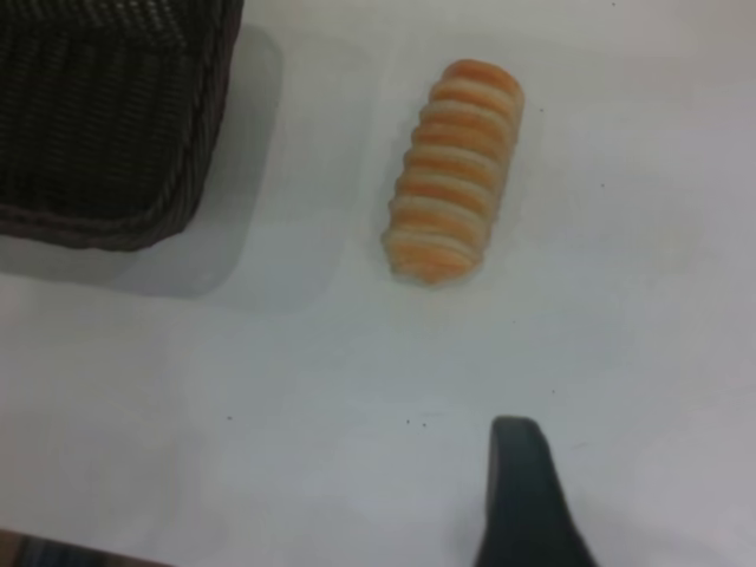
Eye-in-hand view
| length estimate for the bread seen at x=455, y=168 (millimetres) | 144 |
| sensor-to-bread seen at x=455, y=168 distance (millimetres) | 423 |
| the bread seen at x=455, y=168 aperture needed (millimetres) | 62 |
| the bread seen at x=455, y=168 → the basket seen at x=106, y=117 length (millimetres) | 233 |
